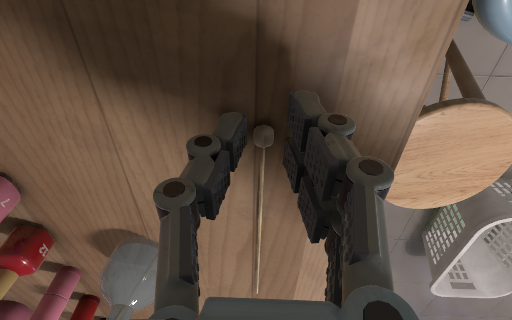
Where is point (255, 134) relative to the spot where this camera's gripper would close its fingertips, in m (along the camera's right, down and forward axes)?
(-0.005, -0.003, 0.019)

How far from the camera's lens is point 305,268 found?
0.271 meters

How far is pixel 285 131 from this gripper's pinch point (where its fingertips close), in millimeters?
31

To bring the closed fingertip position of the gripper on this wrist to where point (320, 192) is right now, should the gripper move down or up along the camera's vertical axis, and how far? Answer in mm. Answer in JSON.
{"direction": "down", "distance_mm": 23}

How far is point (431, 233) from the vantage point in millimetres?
1381

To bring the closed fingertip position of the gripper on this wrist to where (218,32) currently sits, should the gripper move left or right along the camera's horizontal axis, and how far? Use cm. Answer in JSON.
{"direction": "left", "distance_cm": 2.3}

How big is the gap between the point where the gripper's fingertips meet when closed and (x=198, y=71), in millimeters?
50

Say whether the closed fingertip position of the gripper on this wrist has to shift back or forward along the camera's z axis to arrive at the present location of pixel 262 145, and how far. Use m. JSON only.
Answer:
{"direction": "forward", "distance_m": 0.020}

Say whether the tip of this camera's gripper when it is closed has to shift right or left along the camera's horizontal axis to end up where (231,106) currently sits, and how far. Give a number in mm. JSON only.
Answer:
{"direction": "left", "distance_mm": 19}

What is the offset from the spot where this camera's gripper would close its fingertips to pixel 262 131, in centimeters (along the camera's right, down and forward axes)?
(-0.1, -0.5, 1.8)

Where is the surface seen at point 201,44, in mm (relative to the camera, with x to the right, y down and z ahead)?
(-27, -57, 142)

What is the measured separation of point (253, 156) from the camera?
18.6 centimetres

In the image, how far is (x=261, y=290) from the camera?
300 mm

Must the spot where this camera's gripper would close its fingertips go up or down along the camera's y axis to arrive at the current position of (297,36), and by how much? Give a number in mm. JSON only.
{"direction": "up", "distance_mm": 48}

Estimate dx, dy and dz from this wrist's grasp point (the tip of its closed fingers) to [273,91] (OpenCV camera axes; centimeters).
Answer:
(0.4, -2.6, 1.1)

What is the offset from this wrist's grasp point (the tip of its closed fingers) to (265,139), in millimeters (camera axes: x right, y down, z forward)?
(0, 0, 18)

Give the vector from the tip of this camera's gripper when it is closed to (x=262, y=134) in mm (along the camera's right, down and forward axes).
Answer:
(-2, -3, 17)
